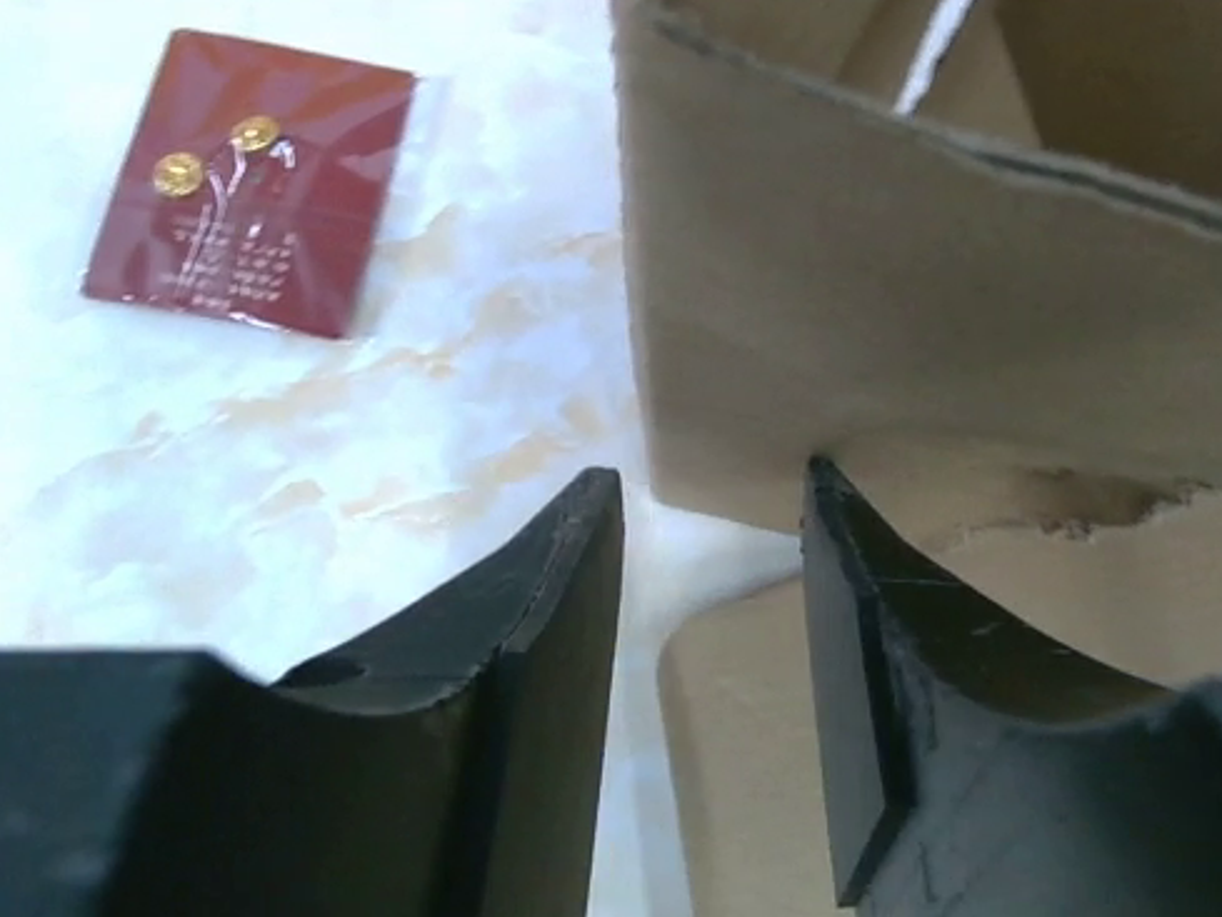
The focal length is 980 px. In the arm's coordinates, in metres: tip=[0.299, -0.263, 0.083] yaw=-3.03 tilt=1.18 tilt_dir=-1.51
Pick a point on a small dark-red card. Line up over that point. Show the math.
Small dark-red card: at (253, 181)
Spot straight below the gripper: (677, 543)
Offset right in the image ~ -0.099 m
Offset up in the image ~ 0.081 m
Image right, in the arm's axes = (cos(yaw), sin(yaw)) = (cos(-3.03), sin(-3.03)) = (-0.994, -0.111)
Image up, in the arm's axes = (-sin(yaw), cos(yaw)) = (0.111, -0.994)
Move = offset right * image right + offset up * image up = -0.099 * (-0.994, -0.111) + 0.081 * (0.111, -0.994) = (0.107, -0.070) m
New position = tip + move = (0.299, -0.263) + (0.107, -0.070) = (0.406, -0.333) m
Length of the move = sqrt(0.107**2 + (-0.070)**2) = 0.128 m
Lined up already (within 0.02 m)? 0.128 >= 0.02, so no
